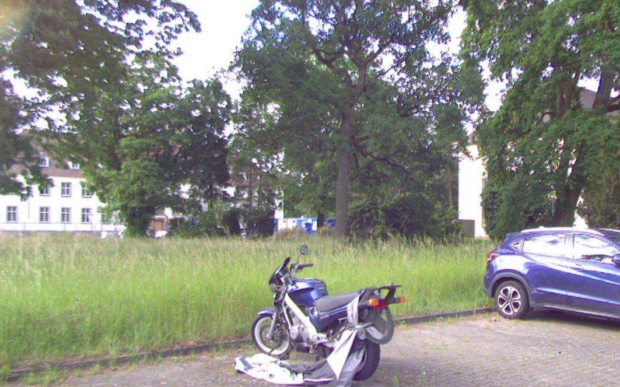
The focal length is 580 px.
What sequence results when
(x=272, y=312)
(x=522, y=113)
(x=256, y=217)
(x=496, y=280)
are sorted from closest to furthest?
1. (x=272, y=312)
2. (x=496, y=280)
3. (x=522, y=113)
4. (x=256, y=217)

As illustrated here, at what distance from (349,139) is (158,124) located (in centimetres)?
2709

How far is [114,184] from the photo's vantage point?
46604 mm

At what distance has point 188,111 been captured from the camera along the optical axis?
56.8 meters

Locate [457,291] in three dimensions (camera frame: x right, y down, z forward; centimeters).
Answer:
(291, 186, 1114)

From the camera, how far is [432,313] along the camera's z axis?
9718mm

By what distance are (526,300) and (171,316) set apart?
19.3 ft

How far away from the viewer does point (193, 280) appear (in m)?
8.10

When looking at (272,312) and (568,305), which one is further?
(568,305)

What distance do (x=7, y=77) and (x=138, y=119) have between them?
29.6m

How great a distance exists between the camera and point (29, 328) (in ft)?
21.8

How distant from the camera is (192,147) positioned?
2016 inches

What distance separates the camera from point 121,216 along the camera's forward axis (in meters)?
51.8

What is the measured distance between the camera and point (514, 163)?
3075 centimetres

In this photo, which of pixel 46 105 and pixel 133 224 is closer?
pixel 46 105

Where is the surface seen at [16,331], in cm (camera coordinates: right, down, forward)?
(-321, 147, 653)

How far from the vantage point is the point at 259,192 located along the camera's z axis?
161ft

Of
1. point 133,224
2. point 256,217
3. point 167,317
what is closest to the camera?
point 167,317

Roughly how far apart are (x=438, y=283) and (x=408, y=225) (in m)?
23.7

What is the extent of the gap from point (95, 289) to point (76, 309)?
659mm

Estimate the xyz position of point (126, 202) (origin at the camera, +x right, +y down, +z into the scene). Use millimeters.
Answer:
(-14706, 737, 47873)

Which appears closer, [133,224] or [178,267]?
[178,267]

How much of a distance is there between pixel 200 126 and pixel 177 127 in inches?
200
